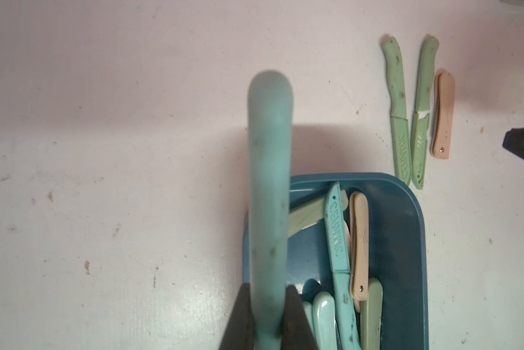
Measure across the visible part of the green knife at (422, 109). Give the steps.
True size ≈ 16.7 cm
Edge pixels: (414, 185), (430, 36)
Size in the image = √((430 - 414)² + (185 - 36)²) = 150 px
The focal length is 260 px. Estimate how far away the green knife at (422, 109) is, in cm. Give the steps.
Distance from the camera = focal length × true size / size in the image = 260 × 16.7 / 150 = 28.9 cm
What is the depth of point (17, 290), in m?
0.20
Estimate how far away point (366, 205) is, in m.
0.27
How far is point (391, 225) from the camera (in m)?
0.25
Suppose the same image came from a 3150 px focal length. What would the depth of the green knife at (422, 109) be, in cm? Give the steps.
Distance from the camera = focal length × true size / size in the image = 3150 × 16.7 / 150 = 350.7 cm
